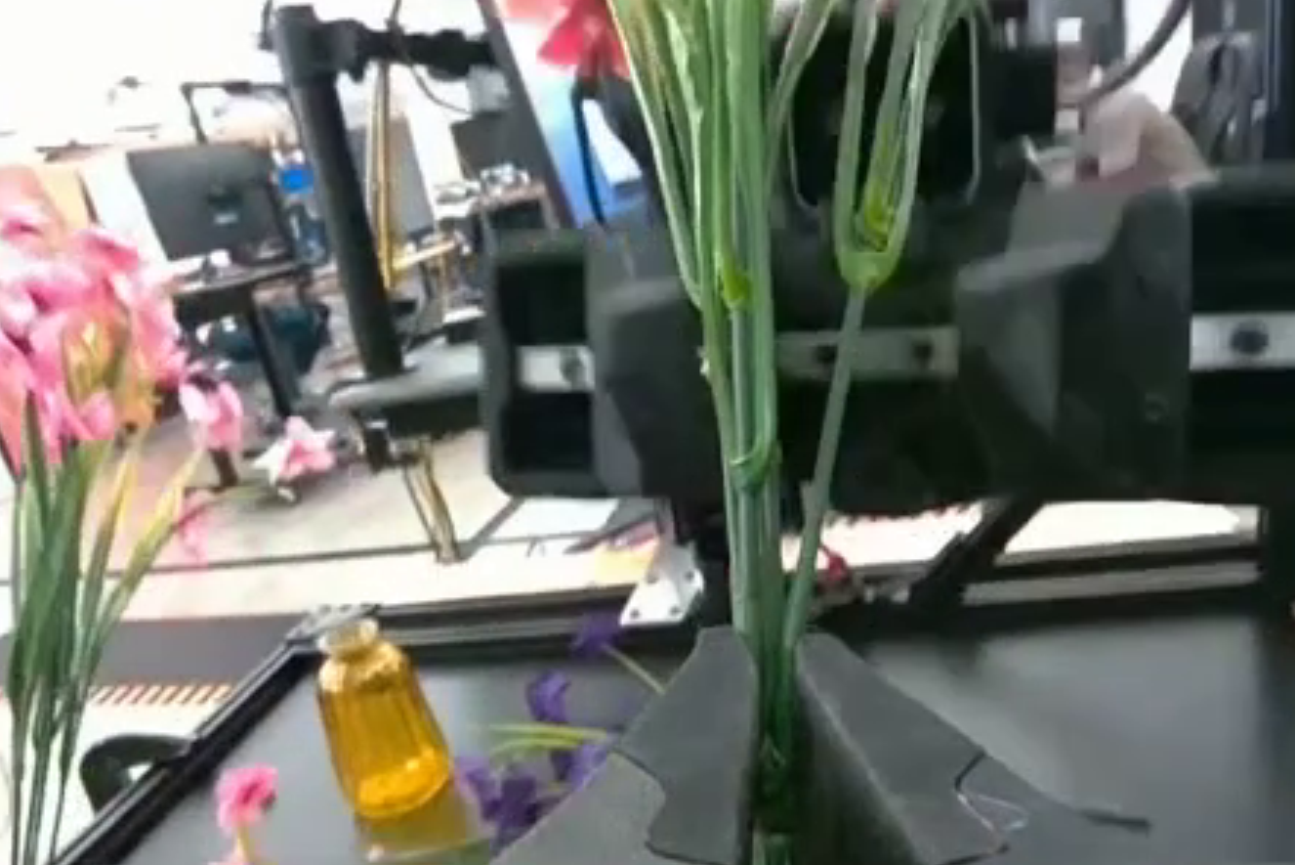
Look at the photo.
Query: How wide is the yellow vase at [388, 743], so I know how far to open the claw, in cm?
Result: 5.7 cm or so.
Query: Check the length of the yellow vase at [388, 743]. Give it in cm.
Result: That's around 11.5 cm.
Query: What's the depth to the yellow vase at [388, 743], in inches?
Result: I'd estimate 21.7 in.
